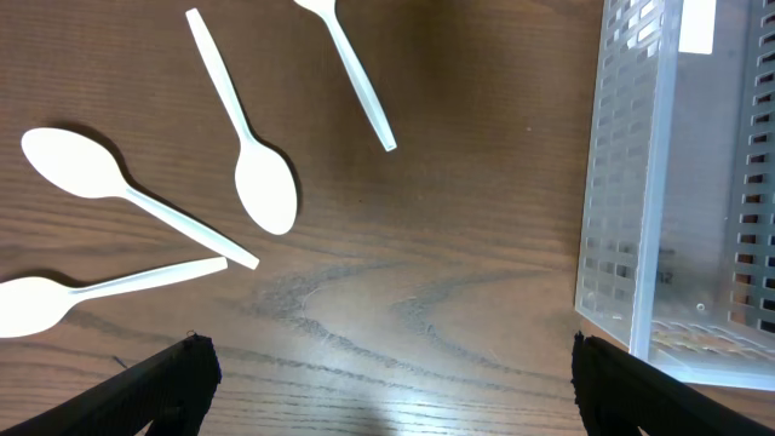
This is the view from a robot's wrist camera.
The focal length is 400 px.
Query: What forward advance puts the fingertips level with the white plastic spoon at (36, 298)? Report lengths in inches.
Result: Approx. 5.7in
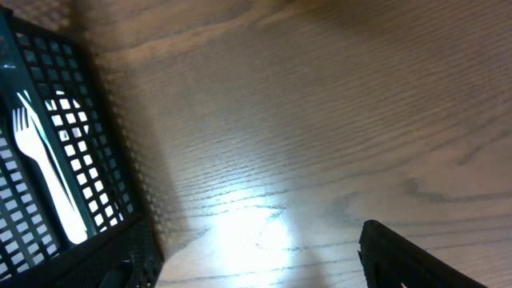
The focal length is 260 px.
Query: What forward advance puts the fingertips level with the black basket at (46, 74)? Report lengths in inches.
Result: Approx. 5.1in
